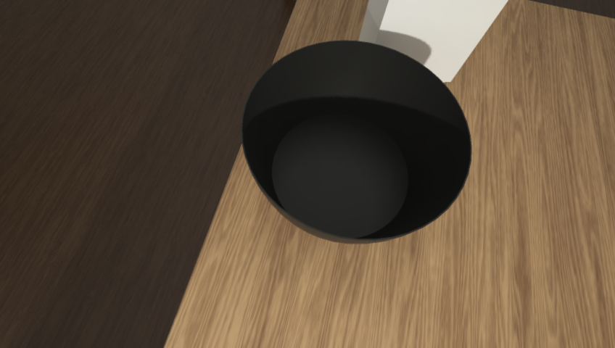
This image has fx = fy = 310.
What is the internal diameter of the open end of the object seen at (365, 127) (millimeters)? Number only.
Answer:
247
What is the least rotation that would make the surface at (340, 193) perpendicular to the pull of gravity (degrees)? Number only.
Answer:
0
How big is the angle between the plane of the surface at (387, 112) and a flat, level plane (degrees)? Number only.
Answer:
74
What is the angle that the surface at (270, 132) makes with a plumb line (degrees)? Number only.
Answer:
16
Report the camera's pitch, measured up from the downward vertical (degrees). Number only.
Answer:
24
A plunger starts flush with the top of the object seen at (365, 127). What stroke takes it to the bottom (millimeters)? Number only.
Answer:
118
